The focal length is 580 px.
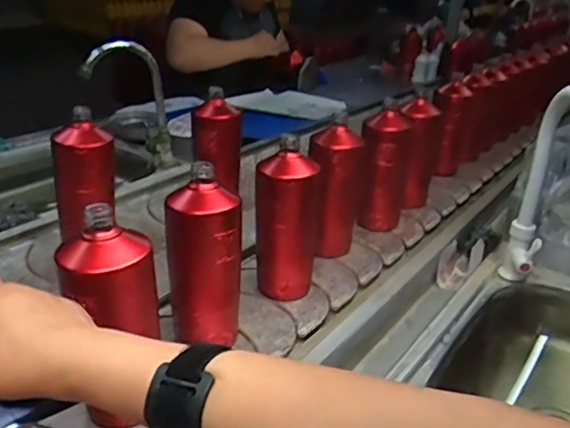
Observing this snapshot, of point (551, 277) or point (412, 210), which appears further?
point (412, 210)

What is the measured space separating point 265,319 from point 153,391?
41.3 cm

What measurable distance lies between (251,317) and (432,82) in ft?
4.947

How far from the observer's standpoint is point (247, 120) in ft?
5.250

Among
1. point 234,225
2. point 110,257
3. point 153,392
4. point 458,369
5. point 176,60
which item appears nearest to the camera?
point 153,392

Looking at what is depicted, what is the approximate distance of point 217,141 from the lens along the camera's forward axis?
92.3 centimetres

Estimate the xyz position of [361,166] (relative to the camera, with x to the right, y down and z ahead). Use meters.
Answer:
(0.120, -0.075, 0.900)

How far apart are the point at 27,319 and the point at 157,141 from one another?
920 mm

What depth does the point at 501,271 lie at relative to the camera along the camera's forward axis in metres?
0.924

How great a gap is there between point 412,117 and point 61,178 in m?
0.571

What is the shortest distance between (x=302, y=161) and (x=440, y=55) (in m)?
1.456

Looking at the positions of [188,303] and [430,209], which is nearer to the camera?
[188,303]

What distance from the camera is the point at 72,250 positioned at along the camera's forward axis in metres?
0.492

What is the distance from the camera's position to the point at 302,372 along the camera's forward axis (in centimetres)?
30.0

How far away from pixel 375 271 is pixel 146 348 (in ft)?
1.771

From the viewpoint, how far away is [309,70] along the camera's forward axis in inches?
67.39

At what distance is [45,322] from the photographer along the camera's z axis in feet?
1.225

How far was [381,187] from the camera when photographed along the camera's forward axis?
97.3 centimetres

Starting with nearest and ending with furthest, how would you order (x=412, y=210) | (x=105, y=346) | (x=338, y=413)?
1. (x=338, y=413)
2. (x=105, y=346)
3. (x=412, y=210)

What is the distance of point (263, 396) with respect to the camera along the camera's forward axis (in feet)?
0.966

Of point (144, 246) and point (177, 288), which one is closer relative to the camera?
point (144, 246)

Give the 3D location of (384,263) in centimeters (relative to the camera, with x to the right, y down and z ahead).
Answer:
(15.1, 7.5, 87.2)

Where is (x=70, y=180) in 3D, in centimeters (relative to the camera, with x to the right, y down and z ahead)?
(-29.4, -4.6, 78.9)
